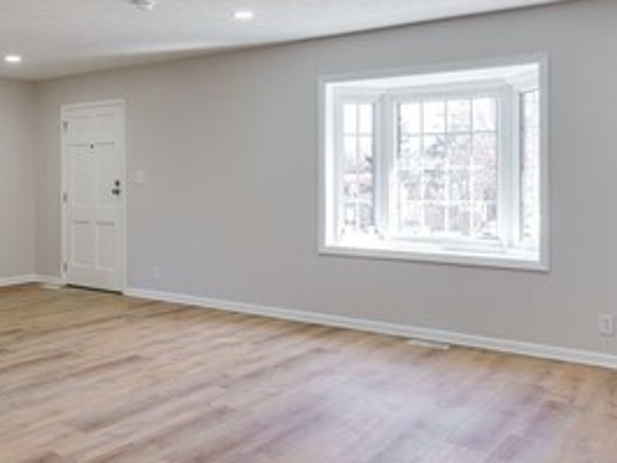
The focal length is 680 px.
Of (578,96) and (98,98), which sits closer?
(578,96)

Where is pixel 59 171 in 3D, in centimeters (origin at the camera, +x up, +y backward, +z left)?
(72, -764, 298)

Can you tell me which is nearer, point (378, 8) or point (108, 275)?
point (378, 8)

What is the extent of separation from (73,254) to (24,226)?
2.55ft

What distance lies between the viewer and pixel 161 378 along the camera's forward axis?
428 cm

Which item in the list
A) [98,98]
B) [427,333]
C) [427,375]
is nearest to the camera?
[427,375]

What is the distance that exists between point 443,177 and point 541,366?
5.38 feet

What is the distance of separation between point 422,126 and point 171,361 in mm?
2855

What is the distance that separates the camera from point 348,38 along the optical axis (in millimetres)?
5757

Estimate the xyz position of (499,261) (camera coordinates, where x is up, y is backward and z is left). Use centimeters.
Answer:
(-20, -527, -133)

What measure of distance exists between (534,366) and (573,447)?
1432 millimetres

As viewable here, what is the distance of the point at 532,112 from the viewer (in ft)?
17.6

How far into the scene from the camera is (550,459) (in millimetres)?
3394

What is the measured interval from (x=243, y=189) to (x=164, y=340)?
5.80 ft

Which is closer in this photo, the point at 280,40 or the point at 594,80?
the point at 594,80

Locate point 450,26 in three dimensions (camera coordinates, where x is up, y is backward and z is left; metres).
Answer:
(1.59, -5.34, -1.05)

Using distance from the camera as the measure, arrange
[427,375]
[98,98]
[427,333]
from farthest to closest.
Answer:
1. [98,98]
2. [427,333]
3. [427,375]

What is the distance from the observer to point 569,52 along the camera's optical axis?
4953mm

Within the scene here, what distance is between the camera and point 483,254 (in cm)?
547

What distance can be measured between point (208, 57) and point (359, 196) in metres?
2.01

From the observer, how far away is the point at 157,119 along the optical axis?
6815mm

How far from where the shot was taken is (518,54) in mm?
5108

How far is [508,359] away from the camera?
511 centimetres
